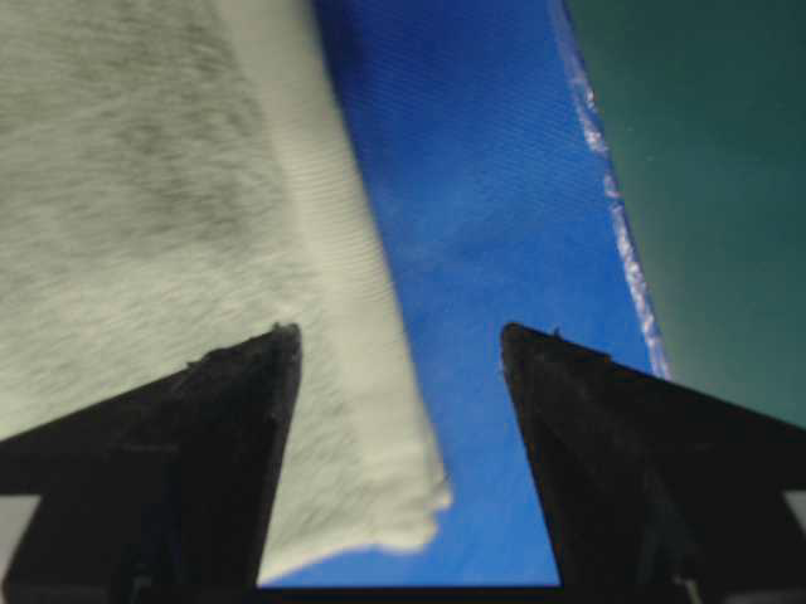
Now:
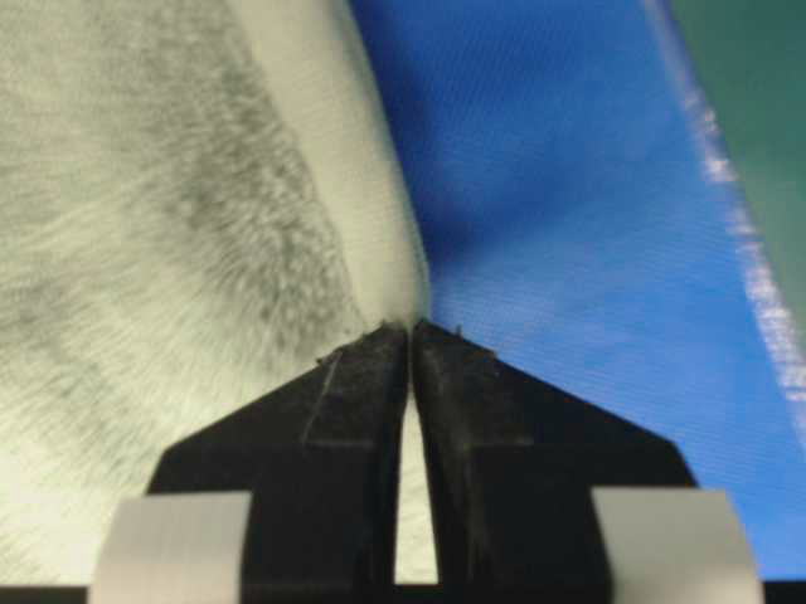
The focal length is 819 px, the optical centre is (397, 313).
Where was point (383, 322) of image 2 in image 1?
moved
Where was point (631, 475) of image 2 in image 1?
on the gripper
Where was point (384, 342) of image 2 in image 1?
on the gripper
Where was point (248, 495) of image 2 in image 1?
on the gripper
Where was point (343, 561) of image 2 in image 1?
on the gripper
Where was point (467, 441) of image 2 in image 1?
on the gripper
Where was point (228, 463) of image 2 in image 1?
on the gripper
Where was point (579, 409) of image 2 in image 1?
on the gripper
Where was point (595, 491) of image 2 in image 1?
on the gripper
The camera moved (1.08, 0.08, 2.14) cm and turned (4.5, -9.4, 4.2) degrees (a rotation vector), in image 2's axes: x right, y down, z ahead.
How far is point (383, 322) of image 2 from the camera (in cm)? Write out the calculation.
In image 1: it moved, so can't triangulate
Depth ≈ 15.7 cm
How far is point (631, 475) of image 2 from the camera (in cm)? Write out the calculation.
In image 1: it moves with the camera, so can't triangulate
Depth ≈ 8.3 cm
